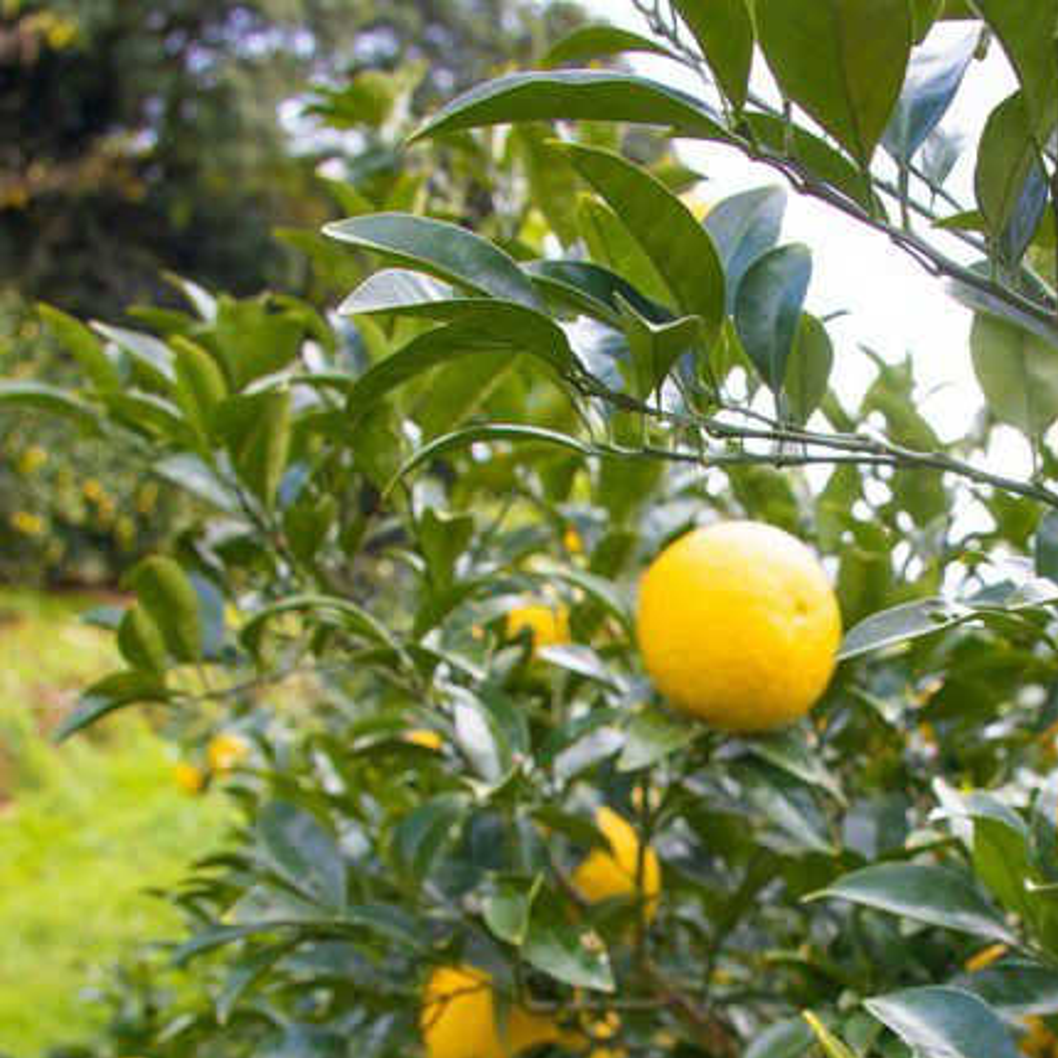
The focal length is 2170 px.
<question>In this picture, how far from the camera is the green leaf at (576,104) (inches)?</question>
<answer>23.3 in or so.</answer>
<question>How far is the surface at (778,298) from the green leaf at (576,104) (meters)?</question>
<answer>approx 0.126 m</answer>
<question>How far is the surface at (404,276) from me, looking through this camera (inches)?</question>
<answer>It's roughly 24.8 in from the lens.</answer>
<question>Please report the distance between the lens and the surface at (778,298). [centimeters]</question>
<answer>Roughly 70.0 cm from the viewpoint.</answer>
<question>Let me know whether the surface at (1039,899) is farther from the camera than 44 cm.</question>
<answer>yes</answer>
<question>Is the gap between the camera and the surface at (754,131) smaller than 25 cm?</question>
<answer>no</answer>
